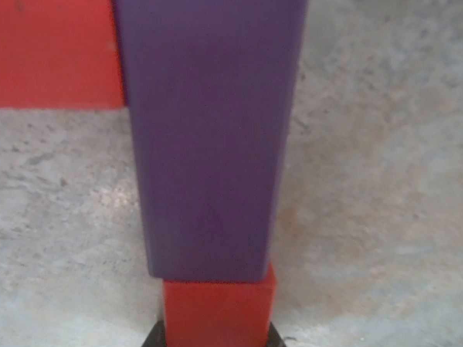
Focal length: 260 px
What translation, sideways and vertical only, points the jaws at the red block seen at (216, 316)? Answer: right by 0 millimeters and up by 24 millimeters
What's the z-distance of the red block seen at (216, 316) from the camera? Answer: 72 millimeters
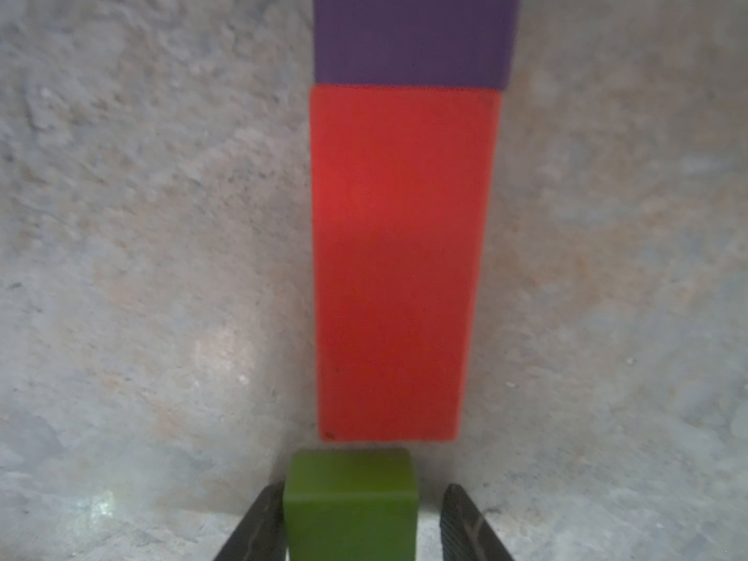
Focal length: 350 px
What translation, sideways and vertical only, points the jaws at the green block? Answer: left by 3 millimeters and up by 15 millimeters
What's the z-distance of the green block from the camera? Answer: 79 millimeters
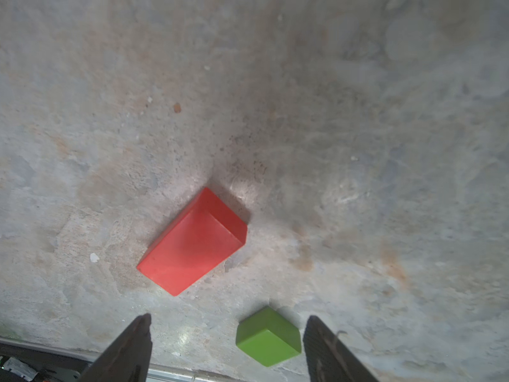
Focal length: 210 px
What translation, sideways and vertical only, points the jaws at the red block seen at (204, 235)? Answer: left by 12 millimeters and up by 28 millimeters
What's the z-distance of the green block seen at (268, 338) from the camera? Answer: 130 millimeters
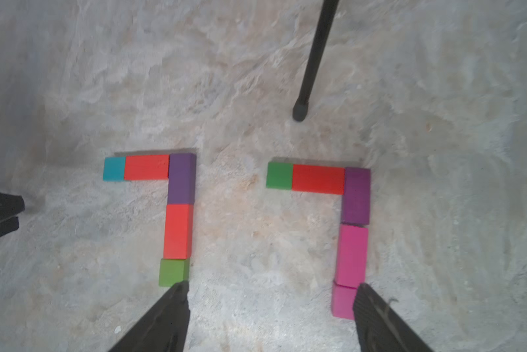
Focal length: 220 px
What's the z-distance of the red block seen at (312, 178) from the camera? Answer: 259 millimeters
